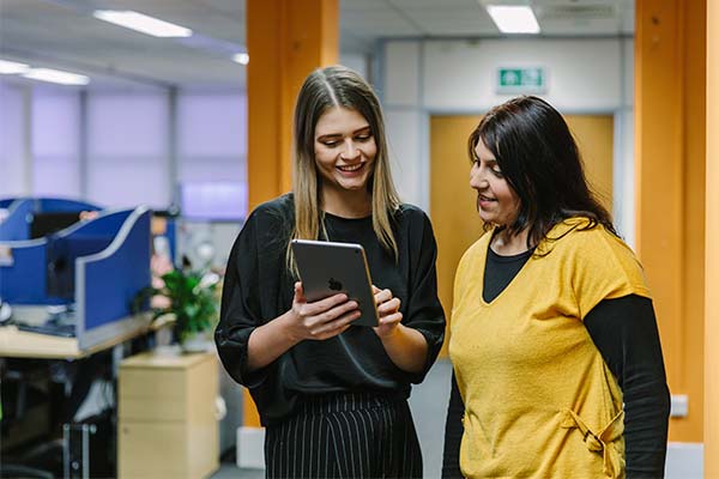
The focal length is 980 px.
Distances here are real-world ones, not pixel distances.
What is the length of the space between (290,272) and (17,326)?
9.63 feet

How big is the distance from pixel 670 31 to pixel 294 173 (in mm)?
2648

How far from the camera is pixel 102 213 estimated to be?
4.91 metres

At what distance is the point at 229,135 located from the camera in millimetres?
10281

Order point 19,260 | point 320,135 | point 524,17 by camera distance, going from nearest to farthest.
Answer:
point 320,135
point 19,260
point 524,17

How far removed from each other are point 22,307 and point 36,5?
196cm

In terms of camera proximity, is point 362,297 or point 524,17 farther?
point 524,17

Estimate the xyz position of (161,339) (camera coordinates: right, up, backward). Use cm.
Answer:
(-86, -43, -426)

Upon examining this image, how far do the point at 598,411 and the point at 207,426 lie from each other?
9.38 ft

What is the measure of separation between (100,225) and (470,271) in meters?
3.69

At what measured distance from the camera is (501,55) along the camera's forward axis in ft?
21.1

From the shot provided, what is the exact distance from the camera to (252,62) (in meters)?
3.83

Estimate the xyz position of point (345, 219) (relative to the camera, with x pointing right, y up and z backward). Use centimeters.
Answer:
(-2, 3, -154)

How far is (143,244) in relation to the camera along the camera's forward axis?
416cm

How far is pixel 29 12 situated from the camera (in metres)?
5.84

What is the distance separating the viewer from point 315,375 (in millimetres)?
1499

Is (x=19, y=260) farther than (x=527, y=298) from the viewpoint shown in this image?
Yes

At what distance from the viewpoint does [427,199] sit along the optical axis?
6.29m

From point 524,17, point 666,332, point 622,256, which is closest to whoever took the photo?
point 622,256

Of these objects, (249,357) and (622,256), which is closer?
(622,256)

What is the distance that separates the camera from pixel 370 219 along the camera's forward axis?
154 cm

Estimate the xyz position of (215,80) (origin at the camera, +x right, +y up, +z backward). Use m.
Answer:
(-1.42, 1.57, -9.68)

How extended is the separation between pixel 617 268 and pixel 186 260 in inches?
128
